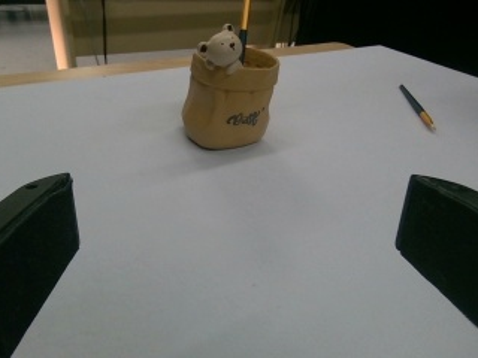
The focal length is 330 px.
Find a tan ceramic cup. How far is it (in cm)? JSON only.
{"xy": [226, 106], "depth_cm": 27.6}
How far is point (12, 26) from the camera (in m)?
2.993
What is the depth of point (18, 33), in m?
2.842
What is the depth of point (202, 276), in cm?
19.2
